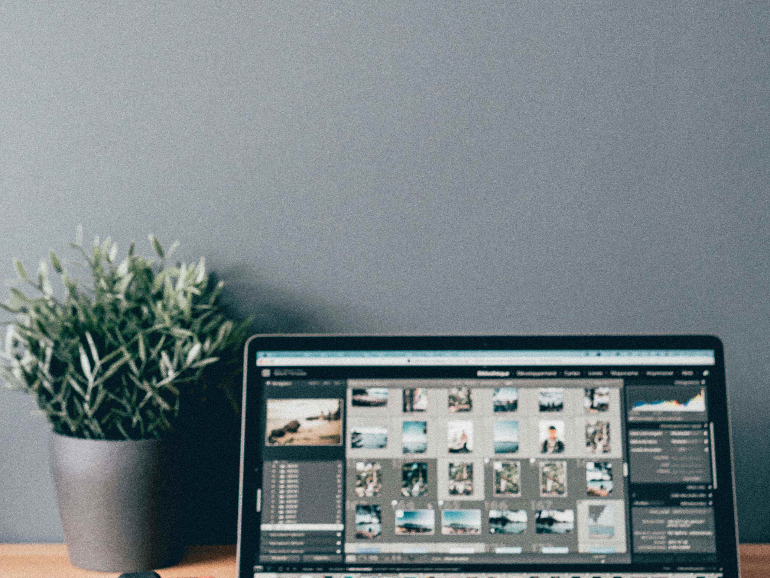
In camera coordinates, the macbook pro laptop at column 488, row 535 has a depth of 883 millimetres.
